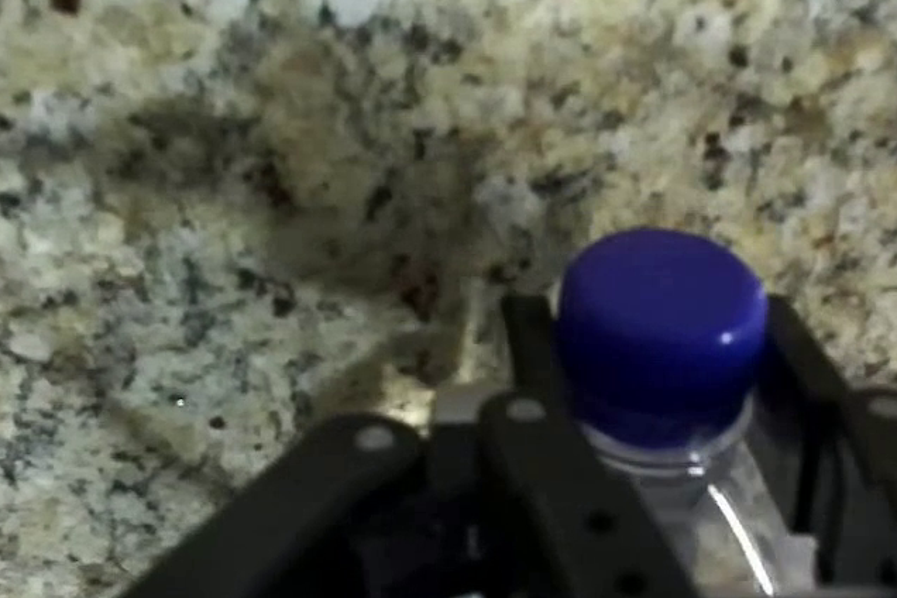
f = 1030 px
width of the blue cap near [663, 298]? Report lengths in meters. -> Roughly 0.028m.
